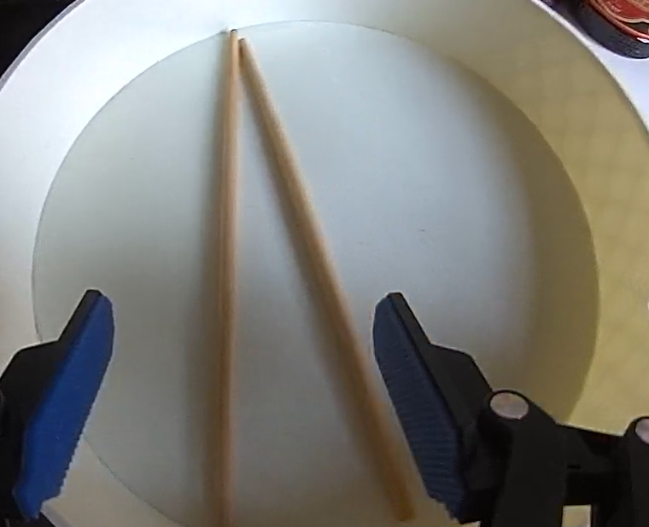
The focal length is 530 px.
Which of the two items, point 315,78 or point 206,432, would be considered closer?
point 206,432

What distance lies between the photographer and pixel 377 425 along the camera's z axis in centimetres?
20.0

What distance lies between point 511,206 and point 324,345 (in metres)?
0.115

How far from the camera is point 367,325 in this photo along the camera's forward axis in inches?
8.50

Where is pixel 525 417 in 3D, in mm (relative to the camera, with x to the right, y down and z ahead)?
(34, 27, 81)

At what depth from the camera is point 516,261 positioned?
23.6cm

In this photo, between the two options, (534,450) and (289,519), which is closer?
(534,450)

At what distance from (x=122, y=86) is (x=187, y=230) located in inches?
3.42

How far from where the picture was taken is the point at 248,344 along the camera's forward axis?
20.5cm

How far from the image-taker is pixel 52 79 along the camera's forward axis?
0.628 ft

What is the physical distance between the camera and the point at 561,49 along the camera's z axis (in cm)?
22.7

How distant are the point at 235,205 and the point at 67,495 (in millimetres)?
139

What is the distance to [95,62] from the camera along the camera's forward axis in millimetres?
211

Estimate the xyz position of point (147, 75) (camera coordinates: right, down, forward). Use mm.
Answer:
(-89, -94, 241)

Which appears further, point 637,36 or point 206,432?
point 637,36

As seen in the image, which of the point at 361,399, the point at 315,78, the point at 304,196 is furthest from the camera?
the point at 315,78

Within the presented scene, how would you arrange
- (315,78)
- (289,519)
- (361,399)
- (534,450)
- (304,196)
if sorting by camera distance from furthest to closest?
(315,78) > (304,196) > (361,399) > (289,519) > (534,450)

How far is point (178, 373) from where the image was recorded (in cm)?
19.6

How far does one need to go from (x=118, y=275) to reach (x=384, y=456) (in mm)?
131

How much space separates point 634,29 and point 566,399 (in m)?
0.277

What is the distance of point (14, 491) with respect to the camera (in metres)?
0.061

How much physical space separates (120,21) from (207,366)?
0.159 m

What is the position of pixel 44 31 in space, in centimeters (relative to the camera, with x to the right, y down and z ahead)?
(-11.4, -9.3, 17.6)
